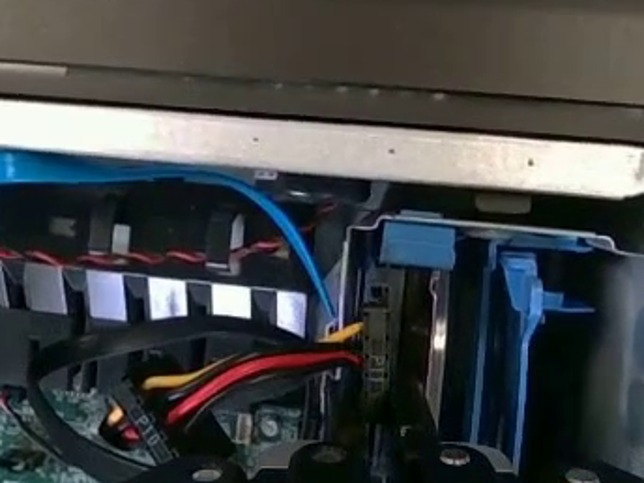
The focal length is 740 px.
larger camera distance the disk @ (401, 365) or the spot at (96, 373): spot at (96, 373)
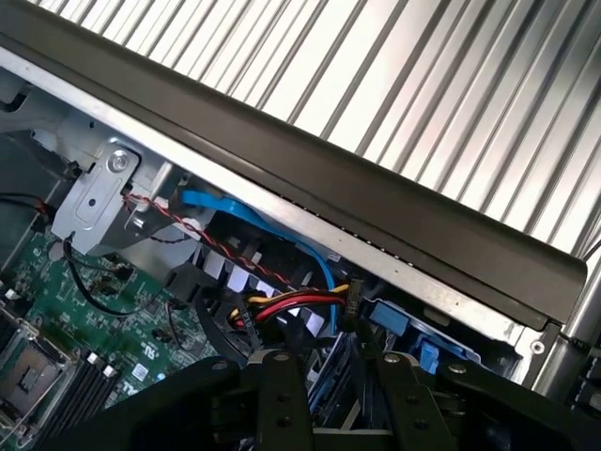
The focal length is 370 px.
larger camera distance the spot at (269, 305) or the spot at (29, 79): spot at (29, 79)
